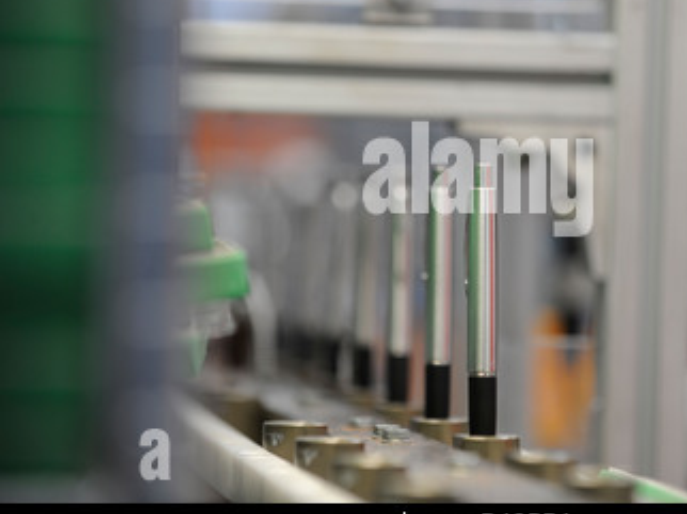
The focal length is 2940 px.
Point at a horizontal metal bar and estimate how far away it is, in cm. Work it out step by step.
Pixel: (395, 47)
Edge pixels: (182, 39), (613, 56)
Span in the image = √((613 − 182)² + (56 − 39)²) = 431 px
True span ≈ 27.3 cm
Distance from the camera = focal length × true span / span in the image = 2940 × 27.3 / 431 = 186.2 cm
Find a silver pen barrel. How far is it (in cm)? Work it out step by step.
Pixel: (483, 303)
Edge pixels: (483, 165), (483, 434)
Span in the image = 434 − 165 = 269 px
True span ≈ 10.9 cm
Distance from the camera = focal length × true span / span in the image = 2940 × 10.9 / 269 = 119.1 cm
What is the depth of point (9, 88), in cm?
90.1
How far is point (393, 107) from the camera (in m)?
1.850
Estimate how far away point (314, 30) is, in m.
1.859
